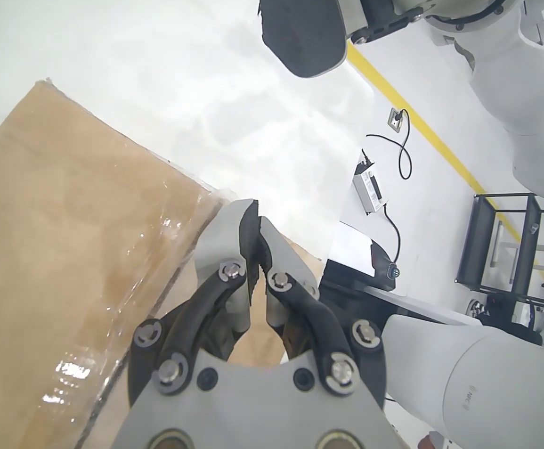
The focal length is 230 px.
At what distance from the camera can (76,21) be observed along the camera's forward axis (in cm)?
21.7

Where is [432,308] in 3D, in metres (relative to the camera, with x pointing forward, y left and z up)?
(0.513, -0.360, -0.189)

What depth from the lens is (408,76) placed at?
4.792 ft

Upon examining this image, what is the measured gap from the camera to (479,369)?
1.147 feet

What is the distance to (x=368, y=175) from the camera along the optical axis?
123.8 centimetres

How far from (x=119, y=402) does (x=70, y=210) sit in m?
0.122

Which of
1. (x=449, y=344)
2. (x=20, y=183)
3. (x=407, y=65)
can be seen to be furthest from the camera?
(x=407, y=65)

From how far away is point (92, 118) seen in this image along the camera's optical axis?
11.6cm

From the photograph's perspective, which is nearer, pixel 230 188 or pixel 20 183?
pixel 20 183

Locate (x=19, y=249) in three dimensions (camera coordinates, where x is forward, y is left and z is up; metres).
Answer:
(0.101, 0.130, -0.013)

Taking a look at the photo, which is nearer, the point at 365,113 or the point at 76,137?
the point at 76,137

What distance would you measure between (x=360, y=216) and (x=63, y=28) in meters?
1.335

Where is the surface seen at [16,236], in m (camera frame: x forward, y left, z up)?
(0.101, 0.131, -0.006)

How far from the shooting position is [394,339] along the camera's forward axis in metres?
0.498

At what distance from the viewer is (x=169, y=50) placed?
27.4 cm

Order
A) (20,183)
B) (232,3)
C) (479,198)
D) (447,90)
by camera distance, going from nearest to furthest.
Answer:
(20,183)
(232,3)
(447,90)
(479,198)

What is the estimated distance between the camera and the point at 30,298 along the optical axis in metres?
0.105

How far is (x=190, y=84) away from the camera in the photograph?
11.47 inches

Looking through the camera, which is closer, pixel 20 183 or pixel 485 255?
pixel 20 183

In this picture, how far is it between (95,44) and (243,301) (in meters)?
0.338

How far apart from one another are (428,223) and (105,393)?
6.431ft

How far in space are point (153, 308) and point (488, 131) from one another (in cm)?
300.6
